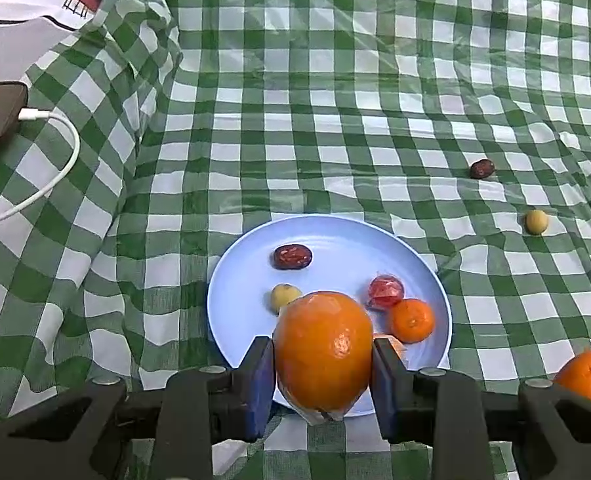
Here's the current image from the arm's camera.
distant one of the point at (313, 132), the point at (183, 326) ... The point at (313, 132)
distant one of the point at (385, 211), the point at (111, 428) ... The point at (385, 211)
distant one of the point at (226, 15), the point at (579, 309) ... The point at (226, 15)
the point at (357, 8) distance from lens ... 60.5 centimeters
estimated 3D distance, the point at (385, 211) to the point at (111, 428) ... 44.0 centimeters
line length the point at (183, 326) to the point at (579, 309) ... 36.7 centimeters
